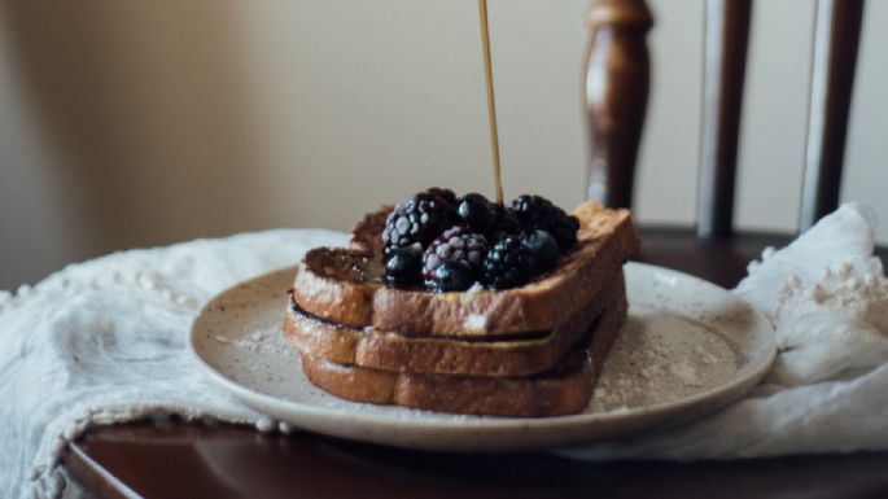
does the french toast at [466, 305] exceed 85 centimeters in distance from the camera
no

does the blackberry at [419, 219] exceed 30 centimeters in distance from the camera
yes

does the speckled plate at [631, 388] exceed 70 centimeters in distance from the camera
no

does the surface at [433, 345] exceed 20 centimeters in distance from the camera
yes

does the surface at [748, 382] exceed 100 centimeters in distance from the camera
no

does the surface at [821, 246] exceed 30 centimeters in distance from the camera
yes

